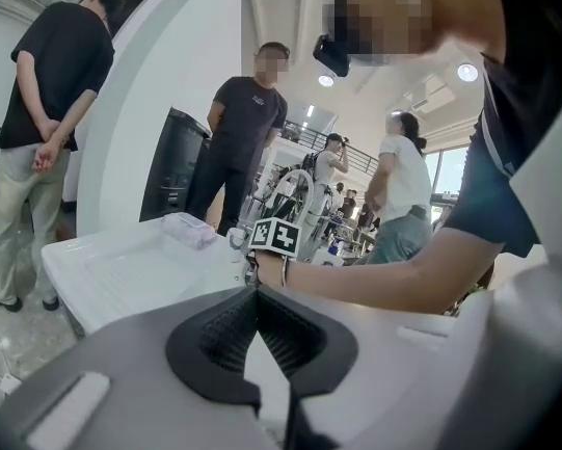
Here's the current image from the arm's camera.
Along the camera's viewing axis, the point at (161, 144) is 755 millimeters out.
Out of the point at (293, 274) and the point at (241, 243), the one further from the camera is the point at (241, 243).
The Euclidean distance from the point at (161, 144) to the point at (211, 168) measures 379 millimeters.
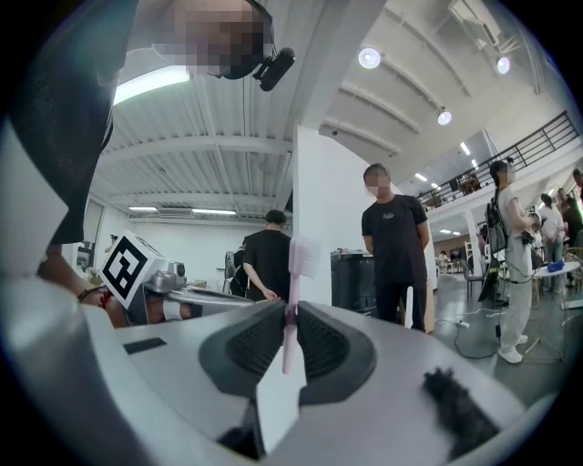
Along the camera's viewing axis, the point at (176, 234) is 3713 millimeters out.
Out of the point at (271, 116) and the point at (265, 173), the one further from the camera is the point at (265, 173).
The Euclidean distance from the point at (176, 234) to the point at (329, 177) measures 4812 millimeters.
